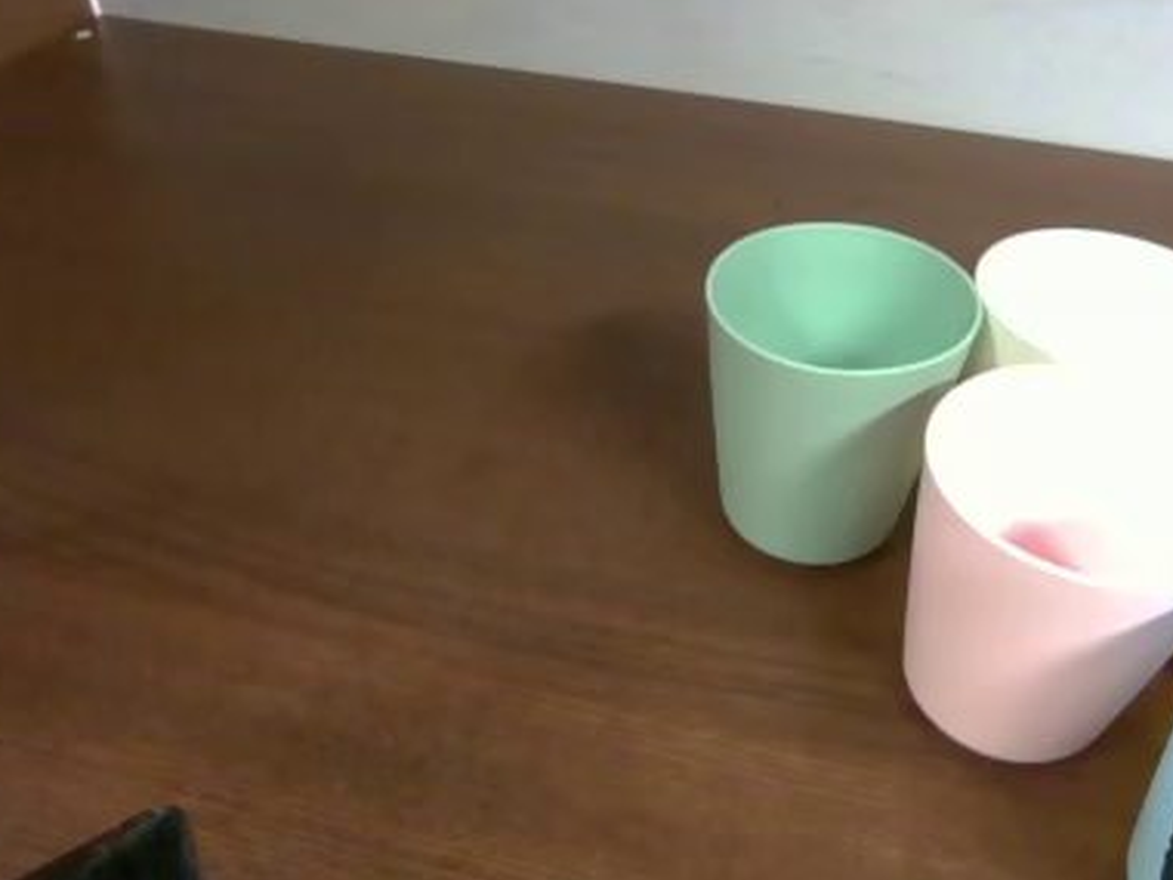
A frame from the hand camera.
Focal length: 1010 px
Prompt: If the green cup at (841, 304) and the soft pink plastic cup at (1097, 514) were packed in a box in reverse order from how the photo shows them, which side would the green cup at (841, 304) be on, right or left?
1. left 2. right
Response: 2. right

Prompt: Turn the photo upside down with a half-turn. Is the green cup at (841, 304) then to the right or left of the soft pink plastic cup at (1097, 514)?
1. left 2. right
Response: 2. right

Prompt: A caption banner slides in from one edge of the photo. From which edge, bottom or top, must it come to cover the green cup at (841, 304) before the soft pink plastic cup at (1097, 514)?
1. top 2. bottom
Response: 1. top

